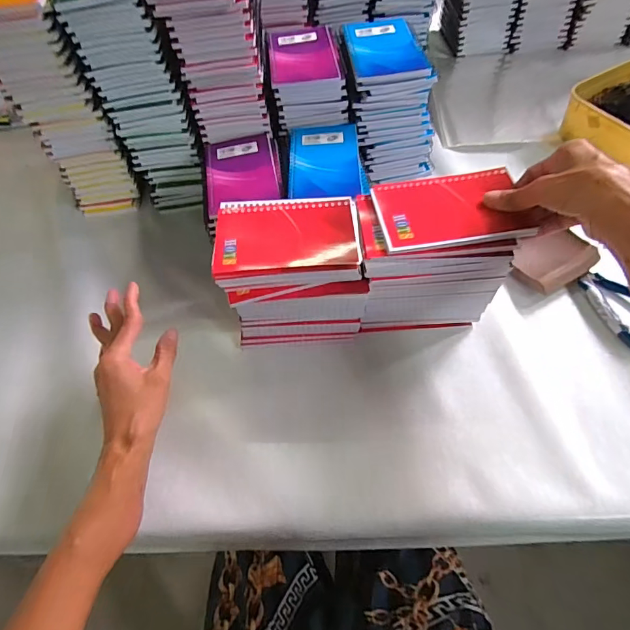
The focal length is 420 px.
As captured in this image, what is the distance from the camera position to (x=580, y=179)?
0.321 m

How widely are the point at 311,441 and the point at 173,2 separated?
0.464 metres

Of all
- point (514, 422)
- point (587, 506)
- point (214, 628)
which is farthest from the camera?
point (214, 628)

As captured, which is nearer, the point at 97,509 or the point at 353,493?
the point at 97,509

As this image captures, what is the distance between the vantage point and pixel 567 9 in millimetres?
741

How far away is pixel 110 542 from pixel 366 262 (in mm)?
306

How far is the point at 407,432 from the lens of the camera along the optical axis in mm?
432

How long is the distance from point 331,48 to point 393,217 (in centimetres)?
28.8

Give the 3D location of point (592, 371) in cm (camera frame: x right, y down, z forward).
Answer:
(28.5, 5.7, 46.3)

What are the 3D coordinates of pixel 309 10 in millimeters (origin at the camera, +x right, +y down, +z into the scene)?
(-9, -479, 634)

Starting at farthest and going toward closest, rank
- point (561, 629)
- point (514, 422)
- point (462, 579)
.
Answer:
point (561, 629) → point (462, 579) → point (514, 422)

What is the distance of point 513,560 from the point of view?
1161 millimetres

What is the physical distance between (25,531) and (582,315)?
61.8cm

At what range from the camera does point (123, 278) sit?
56.3 cm

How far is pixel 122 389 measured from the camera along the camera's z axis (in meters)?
0.340

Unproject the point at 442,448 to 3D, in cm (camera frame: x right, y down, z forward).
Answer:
(12.0, 12.6, 42.2)

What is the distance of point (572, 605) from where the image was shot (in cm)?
108.6

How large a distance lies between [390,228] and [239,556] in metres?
0.446

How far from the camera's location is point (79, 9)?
1.275 feet

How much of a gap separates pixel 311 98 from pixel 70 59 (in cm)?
27.6

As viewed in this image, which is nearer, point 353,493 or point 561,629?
point 353,493

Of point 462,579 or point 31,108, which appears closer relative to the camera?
point 31,108

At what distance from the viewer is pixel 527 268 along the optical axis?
513 millimetres
